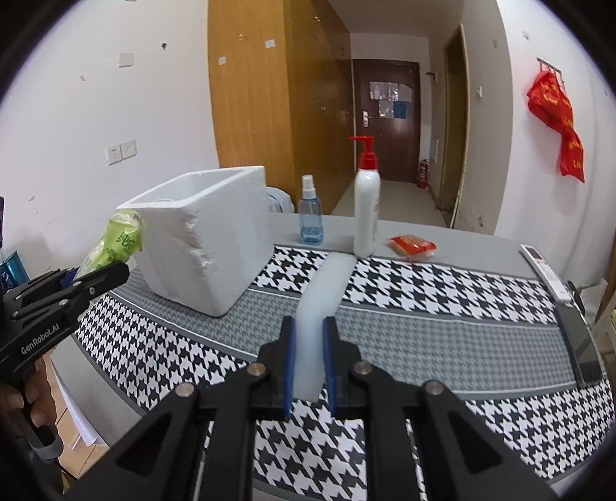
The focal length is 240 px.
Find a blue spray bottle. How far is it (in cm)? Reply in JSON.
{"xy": [311, 216], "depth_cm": 42.1}
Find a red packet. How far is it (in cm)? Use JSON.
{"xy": [412, 245], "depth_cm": 38.1}
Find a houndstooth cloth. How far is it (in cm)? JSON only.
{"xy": [443, 320], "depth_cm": 26.6}
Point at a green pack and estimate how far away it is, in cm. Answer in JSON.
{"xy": [116, 247], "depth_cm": 13.7}
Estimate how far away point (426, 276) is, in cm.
34.5
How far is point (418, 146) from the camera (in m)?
3.06
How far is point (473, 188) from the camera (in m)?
1.40
